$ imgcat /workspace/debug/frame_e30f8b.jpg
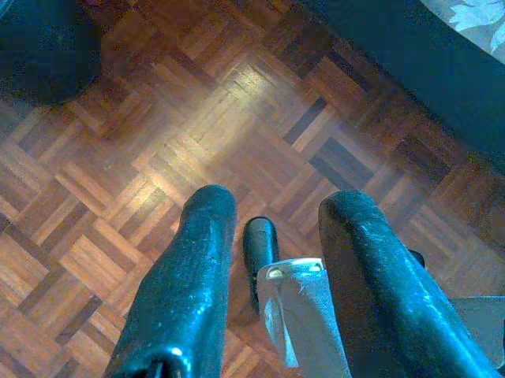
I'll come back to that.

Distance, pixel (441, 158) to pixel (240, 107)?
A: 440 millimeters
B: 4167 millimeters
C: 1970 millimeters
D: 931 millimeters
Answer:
A: 440 millimeters
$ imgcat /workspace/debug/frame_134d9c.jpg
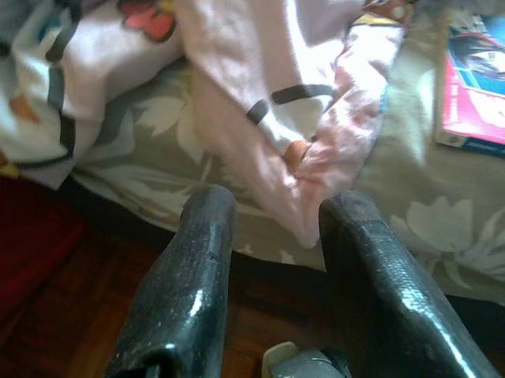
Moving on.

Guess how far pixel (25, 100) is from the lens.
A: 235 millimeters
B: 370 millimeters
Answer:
A: 235 millimeters
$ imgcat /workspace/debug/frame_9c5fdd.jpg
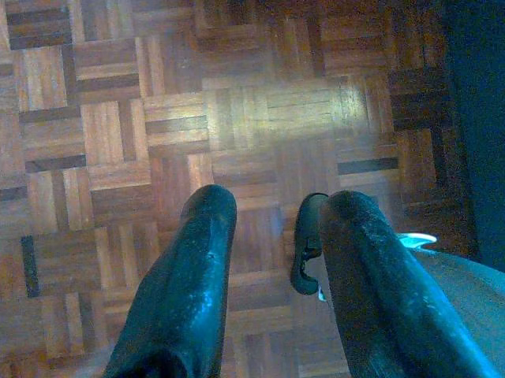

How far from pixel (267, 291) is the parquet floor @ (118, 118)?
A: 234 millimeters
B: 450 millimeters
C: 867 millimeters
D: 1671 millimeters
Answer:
B: 450 millimeters
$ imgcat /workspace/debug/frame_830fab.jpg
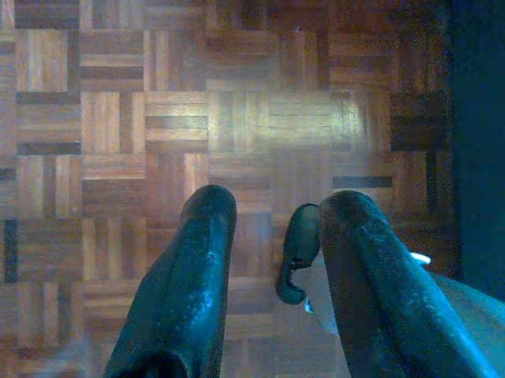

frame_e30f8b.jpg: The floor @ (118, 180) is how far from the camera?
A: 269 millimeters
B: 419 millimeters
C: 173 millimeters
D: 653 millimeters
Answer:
D: 653 millimeters
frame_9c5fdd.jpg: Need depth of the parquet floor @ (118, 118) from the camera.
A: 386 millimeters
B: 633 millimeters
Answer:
B: 633 millimeters
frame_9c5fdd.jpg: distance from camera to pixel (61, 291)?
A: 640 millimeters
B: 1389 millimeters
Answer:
A: 640 millimeters
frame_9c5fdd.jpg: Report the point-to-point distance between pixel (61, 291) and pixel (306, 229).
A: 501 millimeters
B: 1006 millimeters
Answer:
A: 501 millimeters
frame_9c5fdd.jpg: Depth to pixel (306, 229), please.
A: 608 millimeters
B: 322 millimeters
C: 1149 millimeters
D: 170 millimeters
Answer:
A: 608 millimeters
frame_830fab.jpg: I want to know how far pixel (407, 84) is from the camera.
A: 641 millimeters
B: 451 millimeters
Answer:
A: 641 millimeters
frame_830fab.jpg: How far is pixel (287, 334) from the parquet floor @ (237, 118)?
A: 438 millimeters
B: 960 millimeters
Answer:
A: 438 millimeters
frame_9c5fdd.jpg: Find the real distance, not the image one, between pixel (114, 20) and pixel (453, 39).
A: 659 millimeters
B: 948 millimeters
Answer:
A: 659 millimeters
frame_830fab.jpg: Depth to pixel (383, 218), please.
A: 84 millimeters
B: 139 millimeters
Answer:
A: 84 millimeters
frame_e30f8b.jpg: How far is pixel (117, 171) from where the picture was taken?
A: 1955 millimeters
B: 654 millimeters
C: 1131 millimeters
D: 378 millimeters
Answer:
B: 654 millimeters
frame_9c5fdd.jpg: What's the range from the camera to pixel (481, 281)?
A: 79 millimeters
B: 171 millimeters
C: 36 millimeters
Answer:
B: 171 millimeters
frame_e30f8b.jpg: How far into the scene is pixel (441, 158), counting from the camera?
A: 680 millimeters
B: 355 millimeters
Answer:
A: 680 millimeters
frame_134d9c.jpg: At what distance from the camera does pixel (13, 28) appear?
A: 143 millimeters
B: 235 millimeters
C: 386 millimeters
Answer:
B: 235 millimeters
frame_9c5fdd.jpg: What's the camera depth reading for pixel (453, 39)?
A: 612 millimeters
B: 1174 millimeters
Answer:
A: 612 millimeters
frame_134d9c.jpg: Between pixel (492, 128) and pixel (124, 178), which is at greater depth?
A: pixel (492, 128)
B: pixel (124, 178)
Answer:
B: pixel (124, 178)
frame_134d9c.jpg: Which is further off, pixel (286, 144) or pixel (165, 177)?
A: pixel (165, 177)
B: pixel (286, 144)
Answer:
A: pixel (165, 177)
